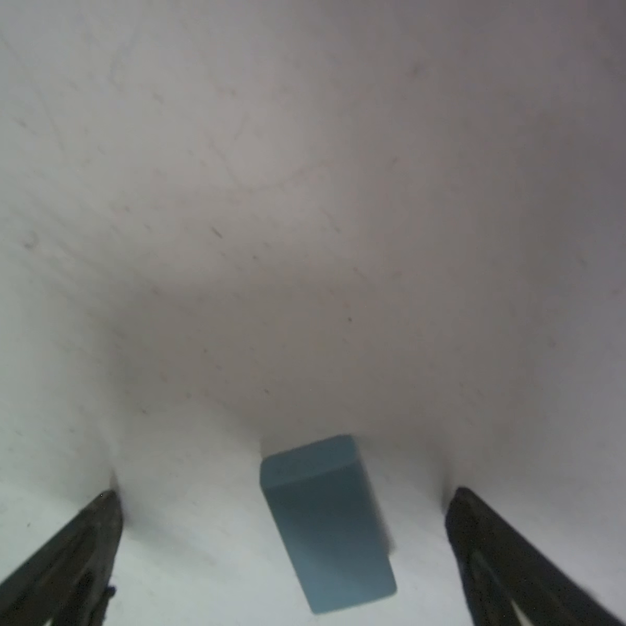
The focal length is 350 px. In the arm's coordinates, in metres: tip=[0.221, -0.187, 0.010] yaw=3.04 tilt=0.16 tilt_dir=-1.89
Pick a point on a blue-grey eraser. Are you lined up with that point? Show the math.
Blue-grey eraser: pixel (324, 531)
Going straight down, the gripper lands at: (287, 506)
Error right in the image ≈ 0.009 m
Error up in the image ≈ -0.001 m
Image right, in the arm's axes = (cos(yaw), sin(yaw)) = (cos(3.04), sin(3.04)) = (-0.995, 0.101)
Image up, in the arm's axes = (-sin(yaw), cos(yaw)) = (-0.101, -0.995)
Move = error right · image right + error up · image up = 0.009 · (-0.995, 0.101) + (-0.001) · (-0.101, -0.995) = (-0.009, 0.002) m
Goal = tip + move = (0.221, -0.187) + (-0.009, 0.002) = (0.212, -0.185) m
Distance to move = √((-0.009)² + 0.002²) = 0.009 m
Lined up (within 0.02 m)? 0.009 < 0.02, so yes
